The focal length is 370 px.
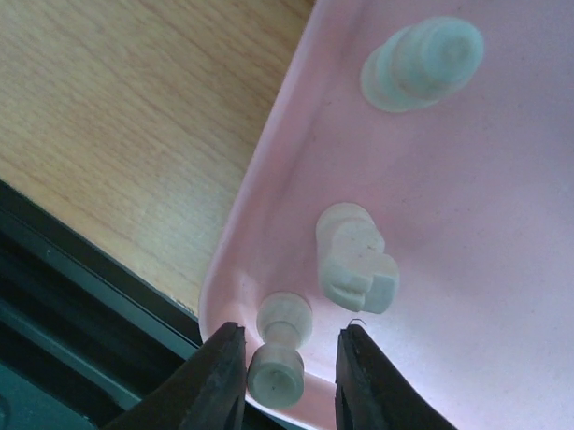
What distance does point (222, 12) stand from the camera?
0.303ft

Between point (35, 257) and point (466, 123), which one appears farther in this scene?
point (35, 257)

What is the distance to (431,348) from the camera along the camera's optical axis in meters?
0.110

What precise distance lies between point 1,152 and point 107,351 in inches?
2.98

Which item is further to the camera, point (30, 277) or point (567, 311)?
point (30, 277)

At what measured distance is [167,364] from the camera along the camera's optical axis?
0.138 metres

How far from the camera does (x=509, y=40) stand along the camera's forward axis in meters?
0.086

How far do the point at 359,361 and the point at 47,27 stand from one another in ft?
0.370

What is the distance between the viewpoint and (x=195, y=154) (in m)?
0.103

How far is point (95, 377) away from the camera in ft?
0.428

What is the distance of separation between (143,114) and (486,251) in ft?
0.336

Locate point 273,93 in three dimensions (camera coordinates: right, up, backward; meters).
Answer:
(-0.004, 0.032, -0.097)

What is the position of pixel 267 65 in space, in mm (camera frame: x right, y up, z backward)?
(-5, 39, -95)

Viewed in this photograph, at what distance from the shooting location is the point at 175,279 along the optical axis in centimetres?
11.4

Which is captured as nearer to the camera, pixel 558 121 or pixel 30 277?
pixel 558 121

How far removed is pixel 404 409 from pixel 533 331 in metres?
0.076

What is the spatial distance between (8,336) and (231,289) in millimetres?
85

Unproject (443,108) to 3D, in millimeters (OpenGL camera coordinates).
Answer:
(40, 27, -92)

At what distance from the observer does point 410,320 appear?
0.355ft

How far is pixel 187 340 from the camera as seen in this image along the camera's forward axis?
13.5cm

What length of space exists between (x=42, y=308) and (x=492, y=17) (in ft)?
0.544
